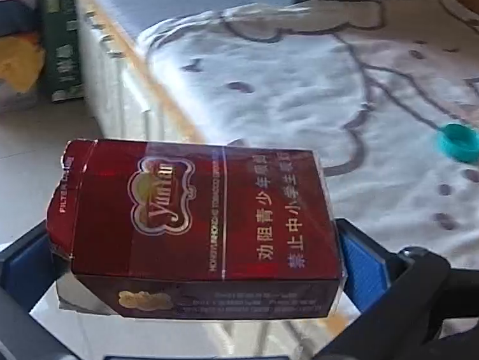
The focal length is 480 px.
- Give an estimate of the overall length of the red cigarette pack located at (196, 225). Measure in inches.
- About 3.1 inches, I think.
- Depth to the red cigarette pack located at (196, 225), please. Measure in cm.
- Roughly 12.3 centimeters from the viewpoint.
